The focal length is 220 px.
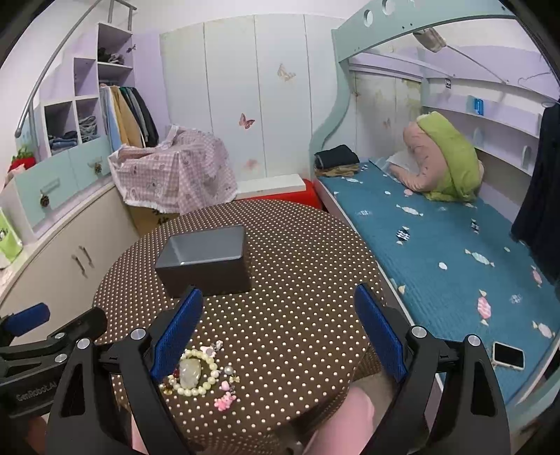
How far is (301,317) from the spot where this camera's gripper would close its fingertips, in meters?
0.17

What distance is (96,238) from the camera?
0.78 m

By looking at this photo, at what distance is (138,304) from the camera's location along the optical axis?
0.31 metres

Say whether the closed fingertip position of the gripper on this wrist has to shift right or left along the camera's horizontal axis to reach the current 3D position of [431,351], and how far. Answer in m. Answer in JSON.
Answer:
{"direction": "right", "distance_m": 0.055}

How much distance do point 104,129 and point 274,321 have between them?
1451mm

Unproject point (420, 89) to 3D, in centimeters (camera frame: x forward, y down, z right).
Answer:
(135.2, -134.6, 135.2)

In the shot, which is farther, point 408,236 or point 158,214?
point 158,214

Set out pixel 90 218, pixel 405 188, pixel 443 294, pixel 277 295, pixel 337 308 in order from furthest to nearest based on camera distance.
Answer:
pixel 405 188
pixel 90 218
pixel 443 294
pixel 277 295
pixel 337 308

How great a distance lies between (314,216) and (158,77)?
1664 millimetres

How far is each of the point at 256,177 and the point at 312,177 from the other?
1.547ft

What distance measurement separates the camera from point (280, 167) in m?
1.76

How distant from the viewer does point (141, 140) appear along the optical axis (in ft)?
3.87

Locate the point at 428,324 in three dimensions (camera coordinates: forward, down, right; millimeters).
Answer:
(472, 266, 443)

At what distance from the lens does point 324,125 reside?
1.56m

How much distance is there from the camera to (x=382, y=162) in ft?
5.30

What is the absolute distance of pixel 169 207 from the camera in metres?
1.01

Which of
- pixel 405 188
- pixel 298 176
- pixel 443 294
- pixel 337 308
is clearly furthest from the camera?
pixel 298 176

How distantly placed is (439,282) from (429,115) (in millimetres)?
1232

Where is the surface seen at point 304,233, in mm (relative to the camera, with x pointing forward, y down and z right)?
(445, 1, 58)

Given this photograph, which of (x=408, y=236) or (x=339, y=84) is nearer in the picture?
(x=408, y=236)

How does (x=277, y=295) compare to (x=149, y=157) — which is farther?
(x=149, y=157)

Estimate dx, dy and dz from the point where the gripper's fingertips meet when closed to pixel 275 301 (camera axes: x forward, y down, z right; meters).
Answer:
(0.175, 0.062, -0.001)

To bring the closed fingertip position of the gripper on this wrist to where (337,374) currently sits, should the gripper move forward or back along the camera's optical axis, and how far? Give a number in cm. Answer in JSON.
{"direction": "forward", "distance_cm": 6.9}

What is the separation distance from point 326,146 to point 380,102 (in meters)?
0.67

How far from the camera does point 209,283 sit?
0.31 meters

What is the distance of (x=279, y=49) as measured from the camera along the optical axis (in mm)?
1222

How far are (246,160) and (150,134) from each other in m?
0.82
